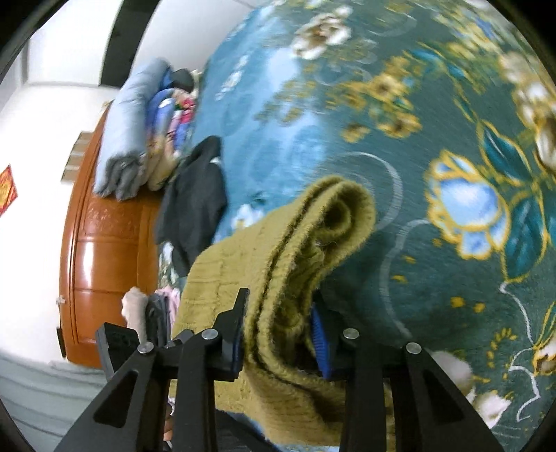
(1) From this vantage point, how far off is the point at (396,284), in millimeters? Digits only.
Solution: 157
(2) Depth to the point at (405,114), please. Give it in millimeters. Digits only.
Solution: 153
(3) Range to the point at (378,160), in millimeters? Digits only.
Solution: 180
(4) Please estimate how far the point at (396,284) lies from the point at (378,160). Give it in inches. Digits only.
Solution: 4.6
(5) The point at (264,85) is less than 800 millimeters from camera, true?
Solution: yep
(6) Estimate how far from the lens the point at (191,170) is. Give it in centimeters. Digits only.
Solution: 54.3
